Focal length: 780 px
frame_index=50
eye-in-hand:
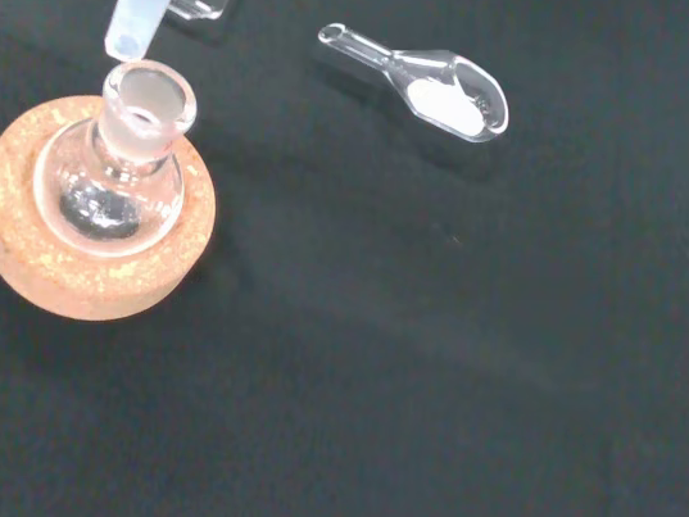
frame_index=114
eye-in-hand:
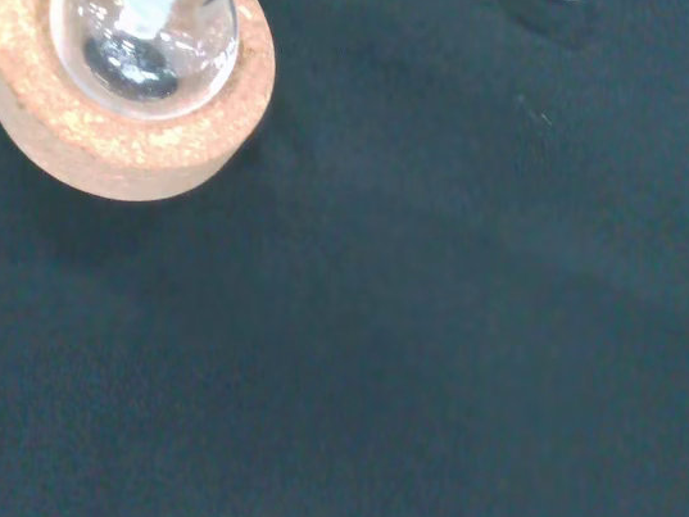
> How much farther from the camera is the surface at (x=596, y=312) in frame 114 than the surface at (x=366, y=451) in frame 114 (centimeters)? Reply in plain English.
It's 5.7 cm deeper.
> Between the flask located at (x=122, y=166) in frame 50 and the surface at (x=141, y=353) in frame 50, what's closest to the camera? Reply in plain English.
The flask located at (x=122, y=166) in frame 50, by the look of it.
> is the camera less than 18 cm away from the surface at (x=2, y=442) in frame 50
No.
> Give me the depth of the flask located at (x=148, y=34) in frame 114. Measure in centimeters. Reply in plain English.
Looks like 20.4 cm.
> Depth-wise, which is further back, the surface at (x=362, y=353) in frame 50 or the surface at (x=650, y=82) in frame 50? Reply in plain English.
Farther: the surface at (x=650, y=82) in frame 50
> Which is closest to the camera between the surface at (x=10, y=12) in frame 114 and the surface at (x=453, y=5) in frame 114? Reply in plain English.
The surface at (x=10, y=12) in frame 114 is nearer the lens.
